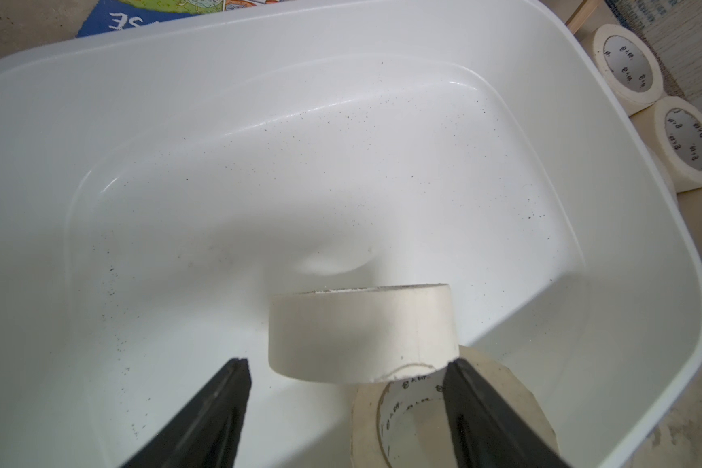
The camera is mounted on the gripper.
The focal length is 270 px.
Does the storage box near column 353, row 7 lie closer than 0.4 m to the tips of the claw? yes
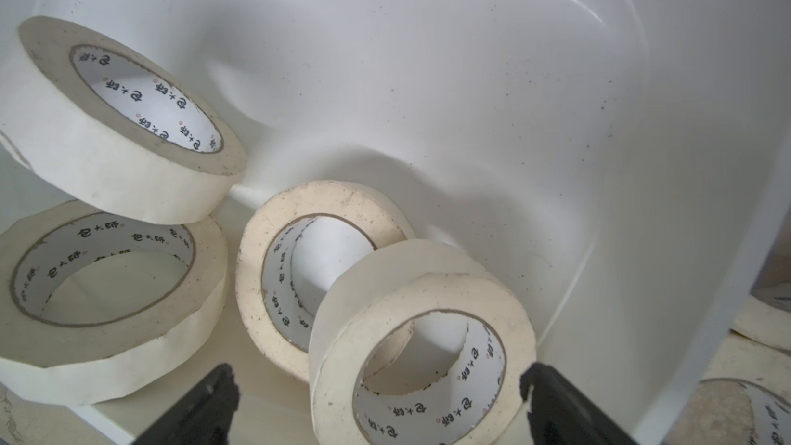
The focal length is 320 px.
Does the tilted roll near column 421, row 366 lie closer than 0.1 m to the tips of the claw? no
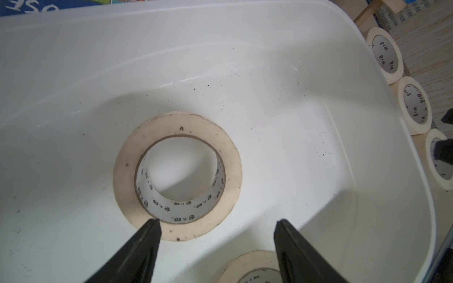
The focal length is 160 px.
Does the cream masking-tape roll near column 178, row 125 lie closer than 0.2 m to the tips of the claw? yes
